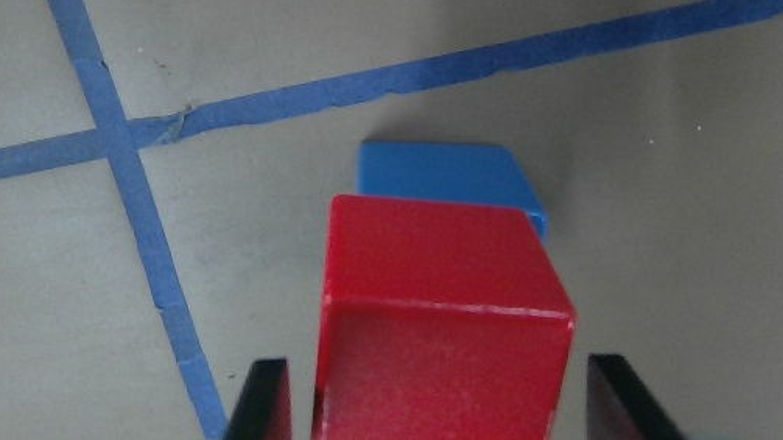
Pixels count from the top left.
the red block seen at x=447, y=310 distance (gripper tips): 31 mm
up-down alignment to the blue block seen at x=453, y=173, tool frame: 39 mm up
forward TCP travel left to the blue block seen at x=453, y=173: 54 mm
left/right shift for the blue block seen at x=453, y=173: 9 mm to the right
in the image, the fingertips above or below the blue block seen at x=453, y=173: below
